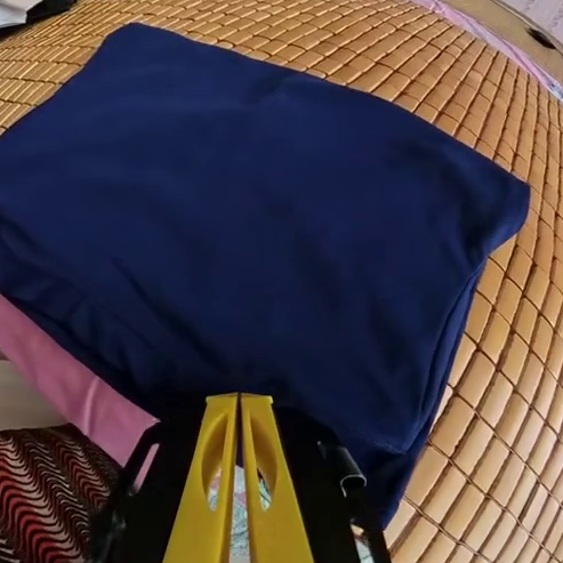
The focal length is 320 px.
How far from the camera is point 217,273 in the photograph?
0.212 meters

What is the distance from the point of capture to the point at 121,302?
0.648ft

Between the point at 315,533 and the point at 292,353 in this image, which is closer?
the point at 315,533

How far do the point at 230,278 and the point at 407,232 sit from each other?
0.446 ft

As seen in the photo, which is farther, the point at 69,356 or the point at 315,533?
the point at 69,356

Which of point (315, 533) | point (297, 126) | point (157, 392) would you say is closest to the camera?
point (315, 533)

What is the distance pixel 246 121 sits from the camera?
278mm

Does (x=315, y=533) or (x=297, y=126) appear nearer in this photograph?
(x=315, y=533)

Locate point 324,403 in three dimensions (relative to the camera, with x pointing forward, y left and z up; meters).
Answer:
(0.178, -0.027, -0.070)

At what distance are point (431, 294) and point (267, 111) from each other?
8.22 inches

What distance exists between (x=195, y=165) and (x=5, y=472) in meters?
0.434

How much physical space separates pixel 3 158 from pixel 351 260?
34.2 cm

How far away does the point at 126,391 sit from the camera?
0.570ft

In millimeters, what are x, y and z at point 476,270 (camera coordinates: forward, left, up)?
(225, -146, 18)

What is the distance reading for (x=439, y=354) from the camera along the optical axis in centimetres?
19.4

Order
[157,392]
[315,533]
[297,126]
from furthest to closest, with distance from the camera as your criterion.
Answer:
[297,126], [157,392], [315,533]

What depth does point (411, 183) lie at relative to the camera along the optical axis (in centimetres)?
26.1

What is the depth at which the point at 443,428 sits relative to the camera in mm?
193

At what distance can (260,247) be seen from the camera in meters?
0.223

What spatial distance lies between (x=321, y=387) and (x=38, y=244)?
237 mm

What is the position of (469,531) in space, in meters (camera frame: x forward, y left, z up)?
(0.164, -0.149, -0.165)

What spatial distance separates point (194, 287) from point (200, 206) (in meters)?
0.066

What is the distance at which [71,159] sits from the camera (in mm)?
249
